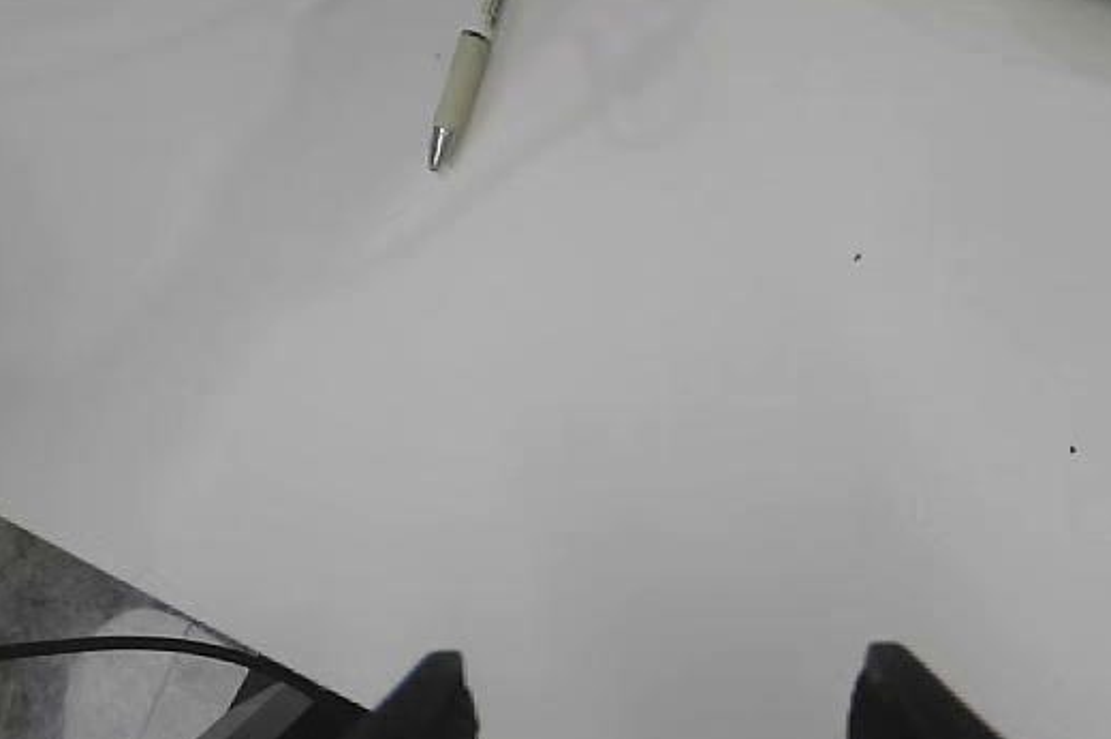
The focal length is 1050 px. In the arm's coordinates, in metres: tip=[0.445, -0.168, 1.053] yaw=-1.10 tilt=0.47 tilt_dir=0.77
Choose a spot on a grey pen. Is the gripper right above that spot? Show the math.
Grey pen: pixel (473, 48)
Where the gripper would land: (747, 541)
Error right in the image ≈ -0.107 m
Error up in the image ≈ 0.194 m
Image right, in the arm's axes = (cos(yaw), sin(yaw)) = (cos(-1.10), sin(-1.10)) = (0.454, -0.891)
Image up, in the arm's axes = (-sin(yaw), cos(yaw)) = (0.891, 0.454)
Move = error right · image right + error up · image up = -0.107 · (0.454, -0.891) + 0.194 · (0.891, 0.454) = (0.124, 0.183) m
New position = tip + move = (0.445, -0.168) + (0.124, 0.183) = (0.569, 0.015) m
Length of the move = √(0.124² + 0.183²) = 0.221 m
Lined up (within 0.02 m)? 0.221 ≥ 0.02, so no
